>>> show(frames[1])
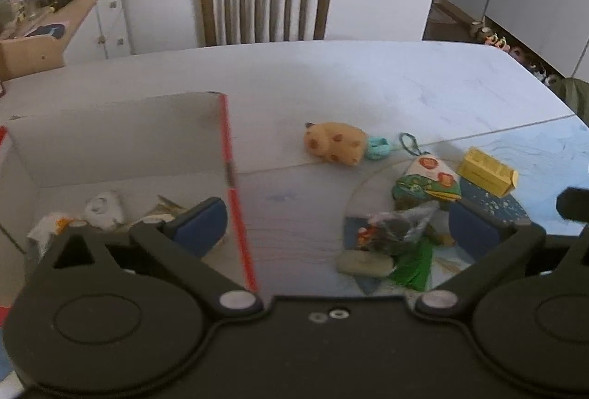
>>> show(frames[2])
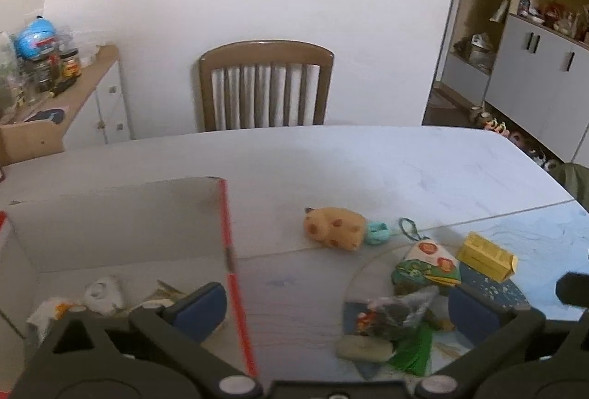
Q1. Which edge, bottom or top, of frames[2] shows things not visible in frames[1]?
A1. top

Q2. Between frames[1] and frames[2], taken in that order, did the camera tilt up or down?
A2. up

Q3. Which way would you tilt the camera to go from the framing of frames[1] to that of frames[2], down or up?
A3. up

